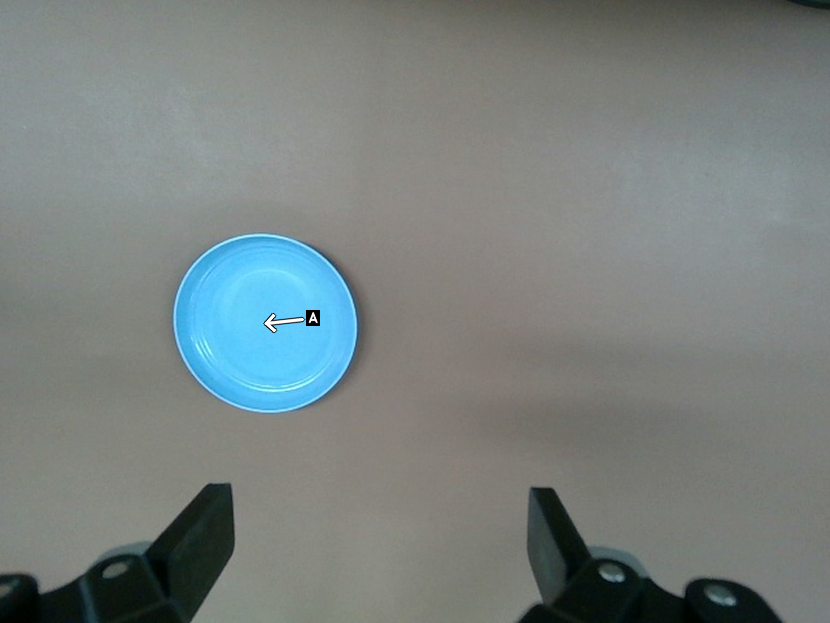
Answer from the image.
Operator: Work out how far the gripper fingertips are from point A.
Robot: 435 mm.
